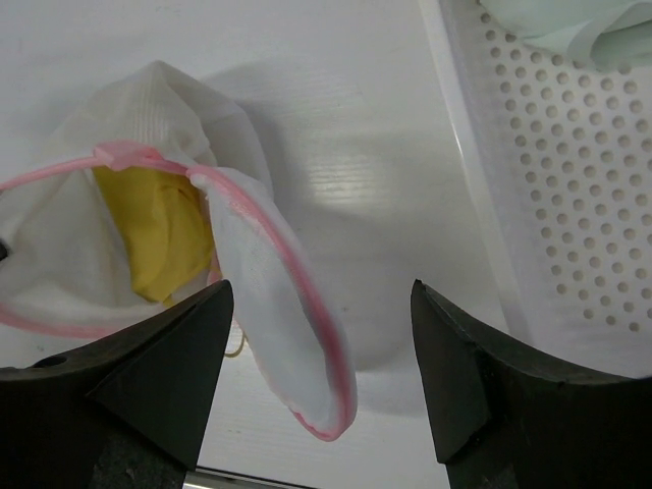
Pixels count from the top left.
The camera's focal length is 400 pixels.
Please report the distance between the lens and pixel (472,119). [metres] It's roughly 0.187 m from the lens.
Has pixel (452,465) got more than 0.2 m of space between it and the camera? no
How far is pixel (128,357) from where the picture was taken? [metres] It's 0.080 m away.
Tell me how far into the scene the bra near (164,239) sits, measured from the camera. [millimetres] Looks like 262 mm.
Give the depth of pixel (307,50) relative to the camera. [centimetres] 29.9 cm or so.
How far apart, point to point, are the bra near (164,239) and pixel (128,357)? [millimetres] That's roughly 197 mm.
